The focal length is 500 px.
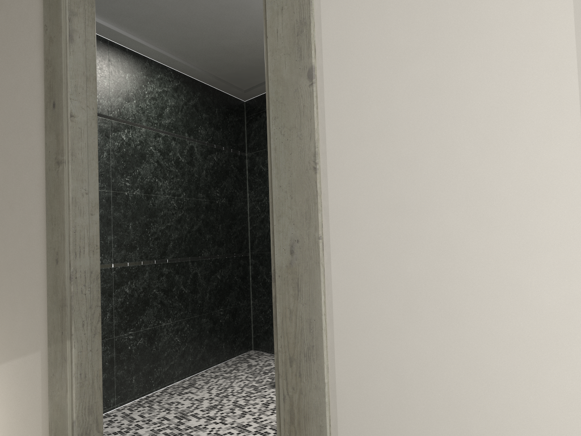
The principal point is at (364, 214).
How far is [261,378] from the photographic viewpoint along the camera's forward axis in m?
4.33

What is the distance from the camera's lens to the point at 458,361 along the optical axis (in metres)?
1.42

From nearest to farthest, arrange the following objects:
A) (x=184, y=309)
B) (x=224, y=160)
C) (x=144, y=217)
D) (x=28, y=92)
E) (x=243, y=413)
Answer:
(x=28, y=92)
(x=243, y=413)
(x=144, y=217)
(x=184, y=309)
(x=224, y=160)

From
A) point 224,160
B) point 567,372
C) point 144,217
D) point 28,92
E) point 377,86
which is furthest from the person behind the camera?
point 224,160

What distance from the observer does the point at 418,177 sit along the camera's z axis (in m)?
1.47

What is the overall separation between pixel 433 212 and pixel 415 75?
0.41 m

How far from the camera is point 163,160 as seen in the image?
4325mm

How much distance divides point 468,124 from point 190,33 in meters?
3.15

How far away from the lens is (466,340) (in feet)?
4.63

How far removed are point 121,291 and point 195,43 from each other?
2.06m

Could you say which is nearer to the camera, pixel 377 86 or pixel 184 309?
pixel 377 86

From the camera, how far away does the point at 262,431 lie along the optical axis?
312 cm

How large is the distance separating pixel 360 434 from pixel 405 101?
1012 millimetres

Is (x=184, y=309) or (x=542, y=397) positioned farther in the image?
(x=184, y=309)

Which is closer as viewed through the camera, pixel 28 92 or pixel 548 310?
pixel 548 310

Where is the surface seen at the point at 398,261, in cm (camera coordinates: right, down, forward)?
(10, 14, 148)

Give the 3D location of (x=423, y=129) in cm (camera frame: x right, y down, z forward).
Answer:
(17, -25, 147)

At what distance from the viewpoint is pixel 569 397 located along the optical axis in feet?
4.34

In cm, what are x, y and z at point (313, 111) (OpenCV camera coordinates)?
(-16, -33, 157)

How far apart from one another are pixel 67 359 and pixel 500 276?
6.24 feet

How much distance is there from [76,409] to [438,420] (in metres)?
1.66

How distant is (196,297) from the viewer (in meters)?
4.64

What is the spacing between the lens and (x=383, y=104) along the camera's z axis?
1511mm
